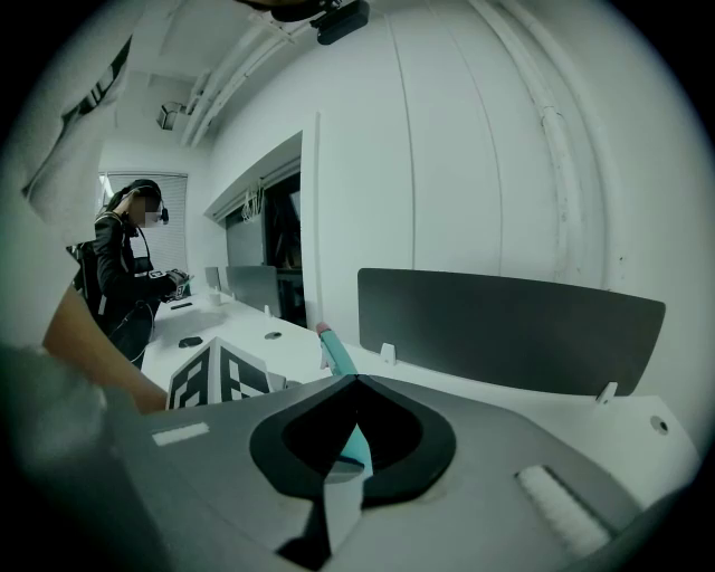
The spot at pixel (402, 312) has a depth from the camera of 38.0 centimeters.
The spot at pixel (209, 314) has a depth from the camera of 74.3 centimeters.
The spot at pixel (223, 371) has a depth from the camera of 8.3 centimeters.
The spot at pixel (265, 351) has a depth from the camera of 46.3 centimeters.
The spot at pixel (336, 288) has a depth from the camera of 77.5 centimeters.
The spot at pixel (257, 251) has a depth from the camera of 155.2 centimeters.
